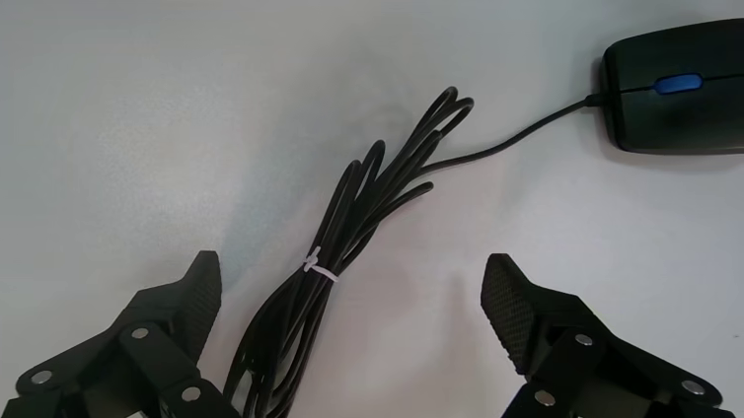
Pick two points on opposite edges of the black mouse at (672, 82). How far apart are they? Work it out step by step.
True size ≈ 5.3 cm
Edges: (672, 29), (672, 154)
Size in the image = 154 - 29 = 125 px
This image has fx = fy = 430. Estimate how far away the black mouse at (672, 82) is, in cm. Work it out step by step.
Distance from the camera = focal length * true size / size in the image = 430 * 5.3 / 125 = 18.2 cm
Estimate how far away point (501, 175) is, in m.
0.183
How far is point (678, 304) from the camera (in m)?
0.190
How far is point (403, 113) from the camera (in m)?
0.178
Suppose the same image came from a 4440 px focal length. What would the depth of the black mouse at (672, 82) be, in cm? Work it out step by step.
Distance from the camera = focal length * true size / size in the image = 4440 * 5.3 / 125 = 188.3 cm
